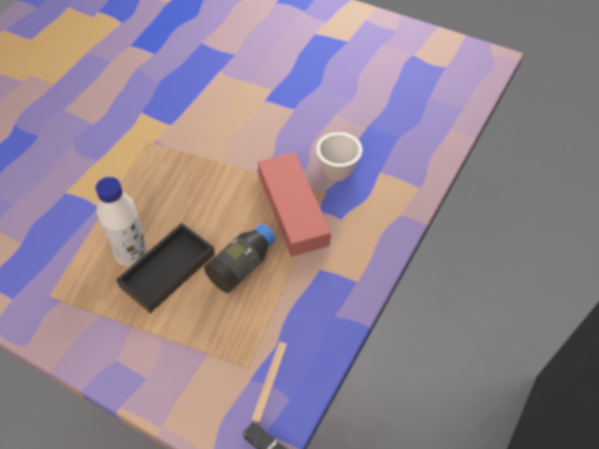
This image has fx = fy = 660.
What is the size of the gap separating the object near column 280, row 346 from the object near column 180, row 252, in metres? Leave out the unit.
0.149
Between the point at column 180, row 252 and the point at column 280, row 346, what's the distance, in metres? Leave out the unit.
0.191
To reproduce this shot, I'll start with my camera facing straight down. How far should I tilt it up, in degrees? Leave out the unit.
36
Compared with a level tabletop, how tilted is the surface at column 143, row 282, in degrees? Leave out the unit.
0
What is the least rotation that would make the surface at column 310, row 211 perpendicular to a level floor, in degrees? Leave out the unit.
90
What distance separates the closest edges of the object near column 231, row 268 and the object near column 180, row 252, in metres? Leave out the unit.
0.017
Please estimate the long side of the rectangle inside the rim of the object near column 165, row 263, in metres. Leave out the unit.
0.110
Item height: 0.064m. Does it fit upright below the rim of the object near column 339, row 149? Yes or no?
No
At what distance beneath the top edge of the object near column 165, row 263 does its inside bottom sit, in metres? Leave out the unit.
0.014
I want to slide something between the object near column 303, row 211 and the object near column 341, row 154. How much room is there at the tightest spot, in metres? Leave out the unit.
0.026
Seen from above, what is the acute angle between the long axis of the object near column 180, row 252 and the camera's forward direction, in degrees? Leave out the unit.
38
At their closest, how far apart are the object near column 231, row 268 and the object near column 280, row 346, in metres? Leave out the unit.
0.088
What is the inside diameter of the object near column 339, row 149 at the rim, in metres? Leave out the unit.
0.054
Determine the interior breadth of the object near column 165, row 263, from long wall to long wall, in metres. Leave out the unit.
0.052
